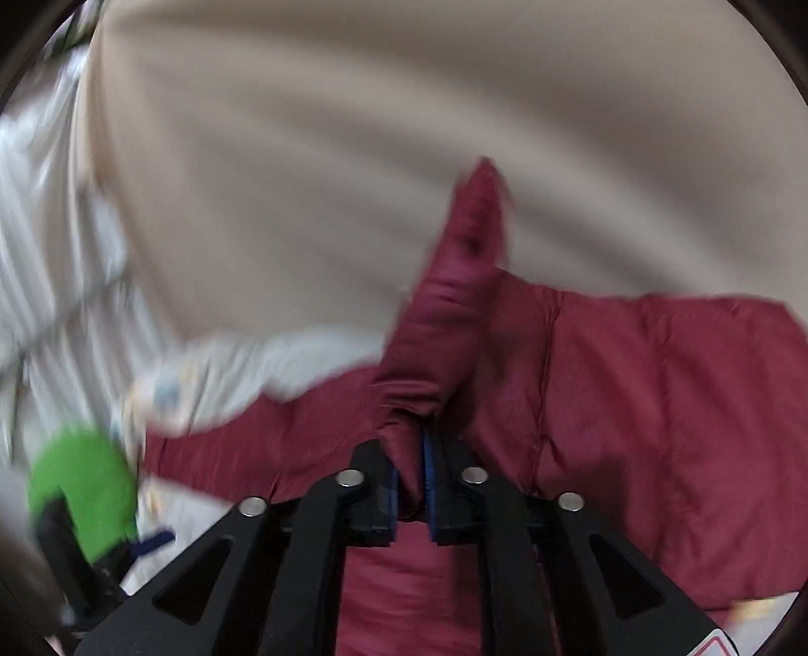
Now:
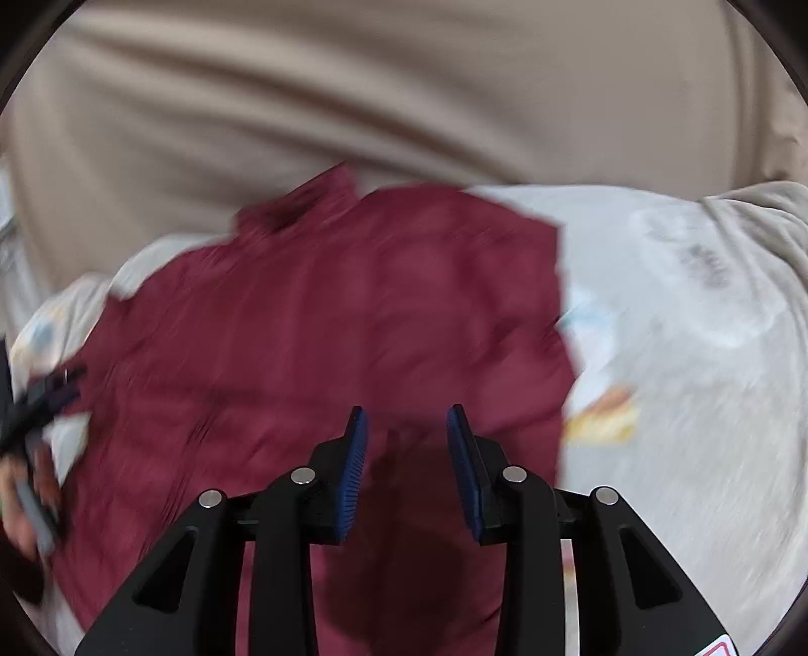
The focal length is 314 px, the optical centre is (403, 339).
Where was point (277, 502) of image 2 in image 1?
on the gripper
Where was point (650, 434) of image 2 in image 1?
out of view
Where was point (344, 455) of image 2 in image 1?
on the gripper
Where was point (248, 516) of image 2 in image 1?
on the gripper
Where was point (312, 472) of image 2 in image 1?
on the gripper
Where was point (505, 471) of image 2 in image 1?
on the gripper
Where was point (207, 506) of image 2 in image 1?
on the gripper
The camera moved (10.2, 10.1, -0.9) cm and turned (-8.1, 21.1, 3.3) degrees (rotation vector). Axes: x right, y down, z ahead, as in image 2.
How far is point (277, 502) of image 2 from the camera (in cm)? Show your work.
Match in image 1: it moves with the camera, so can't triangulate
Depth by eye: about 6.4 cm
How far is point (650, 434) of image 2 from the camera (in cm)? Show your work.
Match in image 1: out of view, so can't triangulate
Depth by eye: about 14.1 cm
